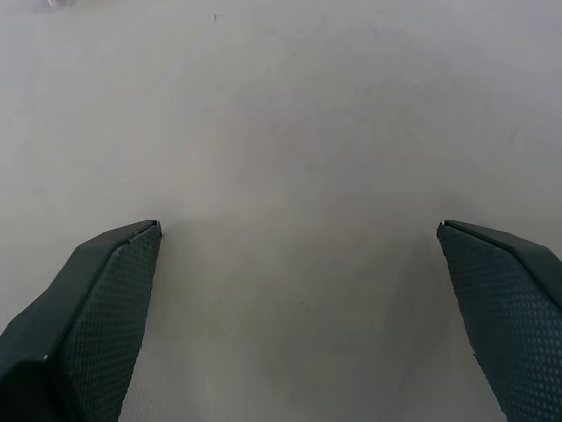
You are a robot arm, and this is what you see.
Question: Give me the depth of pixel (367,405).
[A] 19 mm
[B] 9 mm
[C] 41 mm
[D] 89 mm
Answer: [D] 89 mm

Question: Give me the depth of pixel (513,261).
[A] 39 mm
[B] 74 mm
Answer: [B] 74 mm

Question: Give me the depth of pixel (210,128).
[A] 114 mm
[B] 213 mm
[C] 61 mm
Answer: [A] 114 mm

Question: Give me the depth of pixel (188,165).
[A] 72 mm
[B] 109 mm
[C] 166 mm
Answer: [B] 109 mm

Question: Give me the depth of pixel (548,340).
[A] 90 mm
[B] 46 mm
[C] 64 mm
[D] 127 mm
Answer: [C] 64 mm

